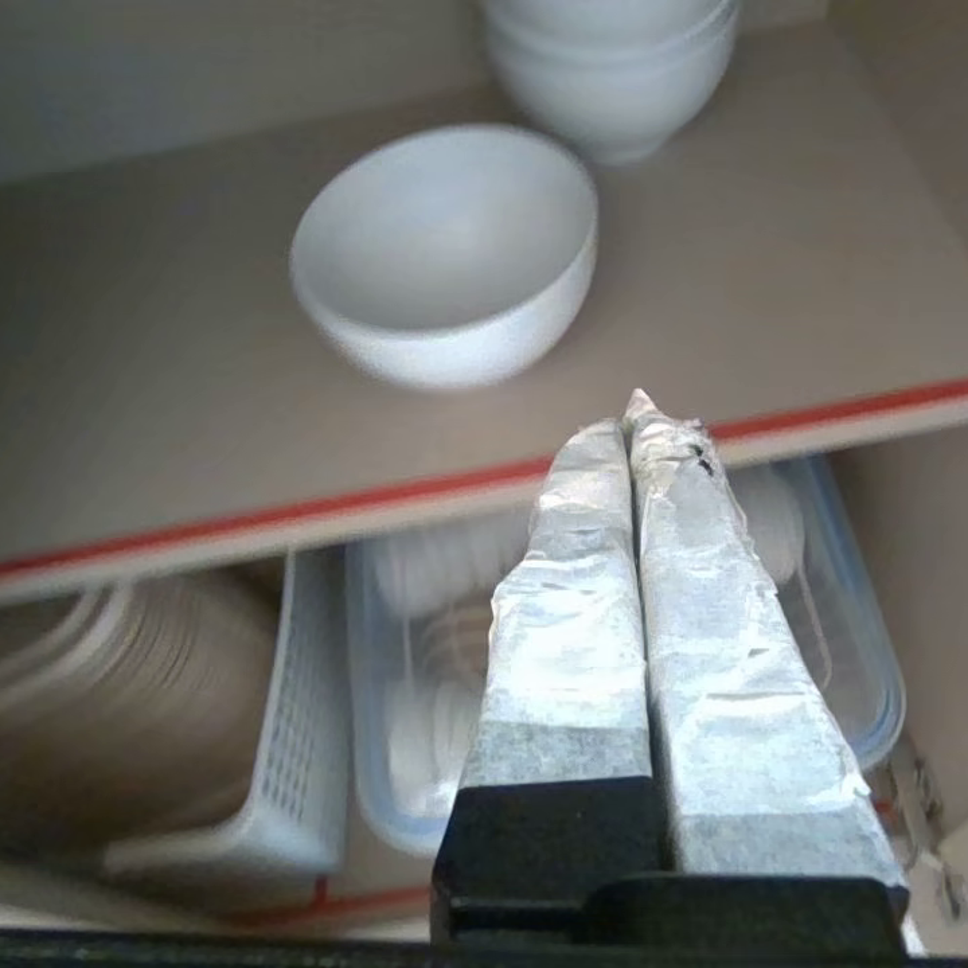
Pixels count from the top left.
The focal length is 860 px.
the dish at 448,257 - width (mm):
118
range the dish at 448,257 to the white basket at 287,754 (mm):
360
